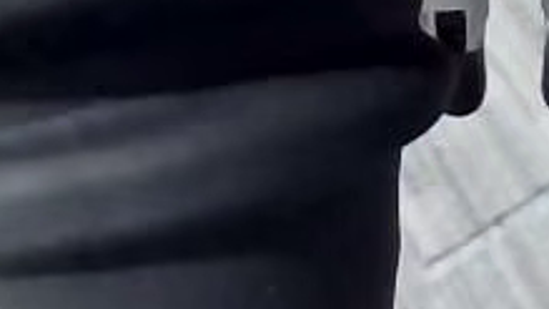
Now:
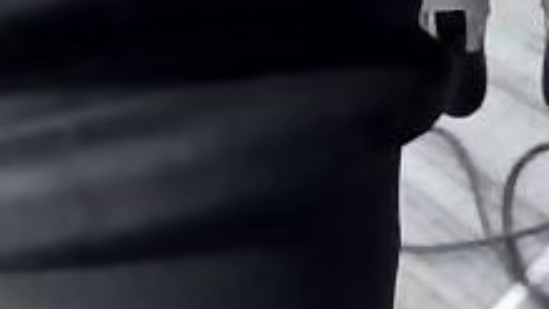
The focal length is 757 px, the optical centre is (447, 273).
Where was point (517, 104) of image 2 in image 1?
out of view
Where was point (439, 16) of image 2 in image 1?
on the gripper
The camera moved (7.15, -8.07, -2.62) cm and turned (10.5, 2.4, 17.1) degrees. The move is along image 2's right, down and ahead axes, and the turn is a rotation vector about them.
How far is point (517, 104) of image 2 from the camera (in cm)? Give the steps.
Same point in image 1: out of view, so can't triangulate
Estimated depth ≈ 64.0 cm
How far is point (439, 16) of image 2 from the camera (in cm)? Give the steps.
Same point in image 1: it moves with the camera, so can't triangulate
Estimated depth ≈ 14.4 cm
